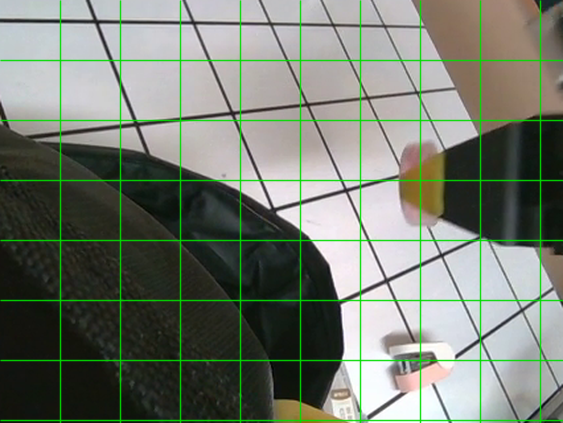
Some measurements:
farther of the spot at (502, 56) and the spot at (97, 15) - the spot at (502, 56)
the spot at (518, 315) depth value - 63 centimeters
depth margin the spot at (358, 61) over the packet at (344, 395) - 21 centimeters
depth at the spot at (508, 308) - 63 centimeters
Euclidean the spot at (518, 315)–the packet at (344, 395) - 31 centimeters
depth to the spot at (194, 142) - 46 centimeters
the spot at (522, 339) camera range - 62 centimeters
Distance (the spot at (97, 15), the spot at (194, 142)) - 14 centimeters
